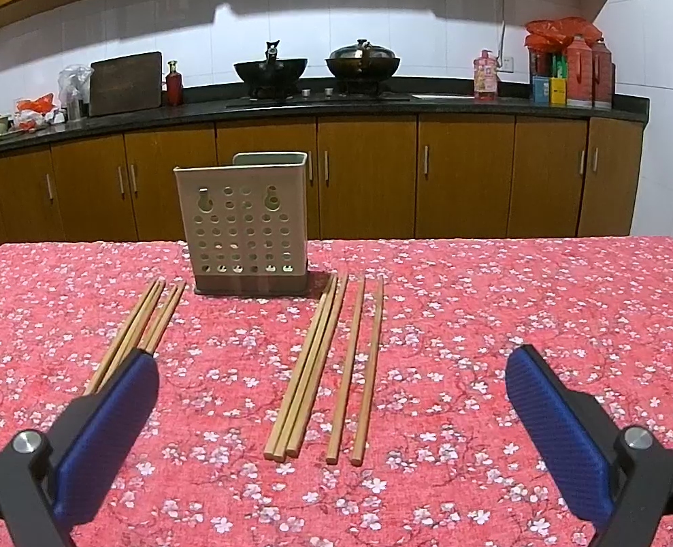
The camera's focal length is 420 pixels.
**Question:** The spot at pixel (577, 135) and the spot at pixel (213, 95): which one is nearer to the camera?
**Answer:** the spot at pixel (577, 135)

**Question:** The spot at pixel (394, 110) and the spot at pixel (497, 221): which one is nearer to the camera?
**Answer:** the spot at pixel (394, 110)

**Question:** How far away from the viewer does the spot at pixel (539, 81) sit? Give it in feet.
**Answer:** 5.8 feet

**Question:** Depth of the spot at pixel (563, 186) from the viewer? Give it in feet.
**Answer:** 5.3 feet

